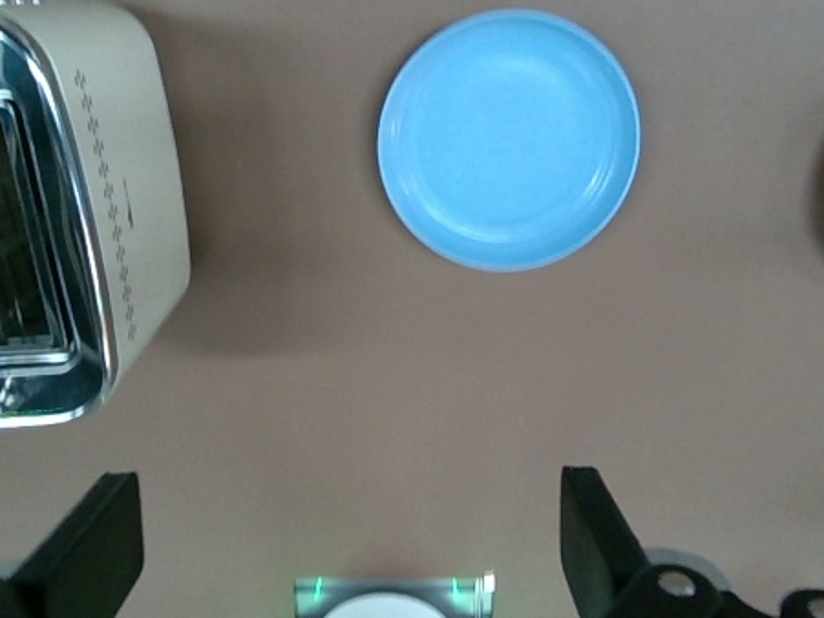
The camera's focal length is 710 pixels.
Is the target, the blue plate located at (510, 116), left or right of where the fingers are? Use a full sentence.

The lateral correction needed for the blue plate located at (510, 116) is to the right.

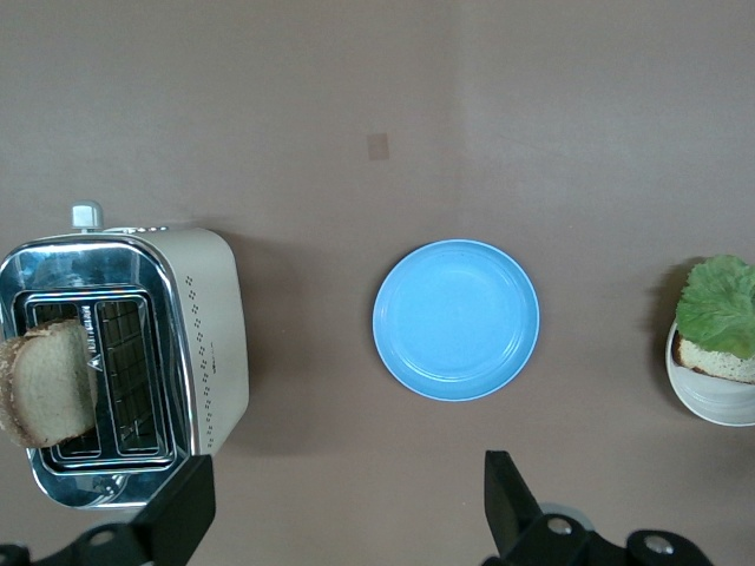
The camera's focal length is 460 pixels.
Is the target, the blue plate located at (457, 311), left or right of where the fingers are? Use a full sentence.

The lateral correction needed for the blue plate located at (457, 311) is to the right.

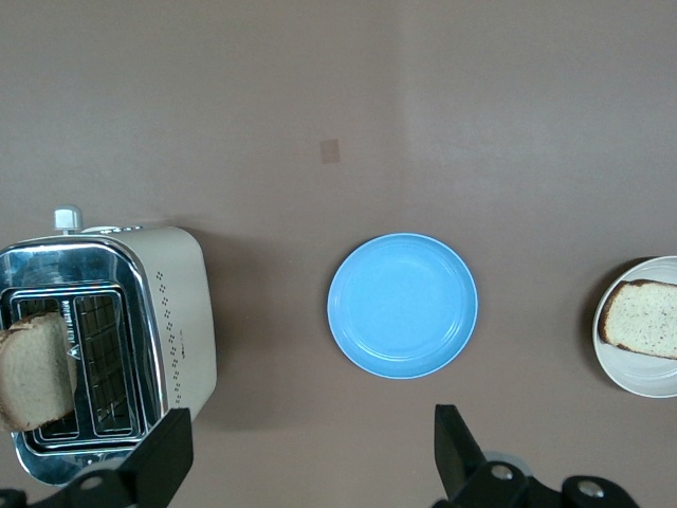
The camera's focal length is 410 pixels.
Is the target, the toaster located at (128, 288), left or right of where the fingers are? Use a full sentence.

The lateral correction needed for the toaster located at (128, 288) is to the left.

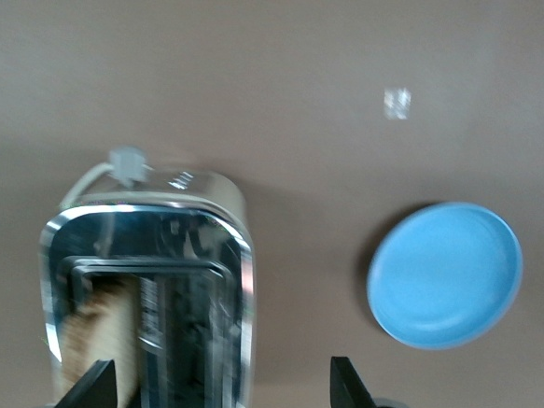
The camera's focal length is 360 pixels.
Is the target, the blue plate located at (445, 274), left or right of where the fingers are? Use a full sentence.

The lateral correction needed for the blue plate located at (445, 274) is to the right.

